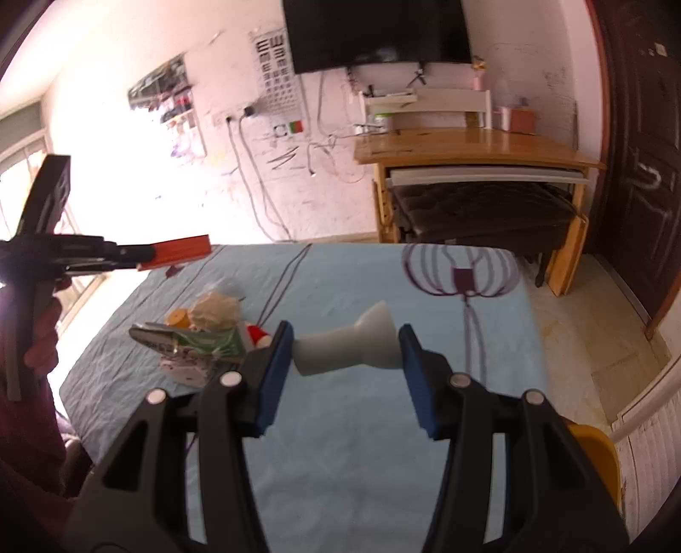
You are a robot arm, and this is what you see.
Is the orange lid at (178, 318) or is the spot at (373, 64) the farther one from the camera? the spot at (373, 64)
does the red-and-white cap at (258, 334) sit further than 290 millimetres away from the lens no
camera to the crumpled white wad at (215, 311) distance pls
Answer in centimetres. approximately 22.6 centimetres
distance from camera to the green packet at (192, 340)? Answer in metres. approximately 0.208 metres
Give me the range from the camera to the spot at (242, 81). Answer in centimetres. approximately 116.3 centimetres
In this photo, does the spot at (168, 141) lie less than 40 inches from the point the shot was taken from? no
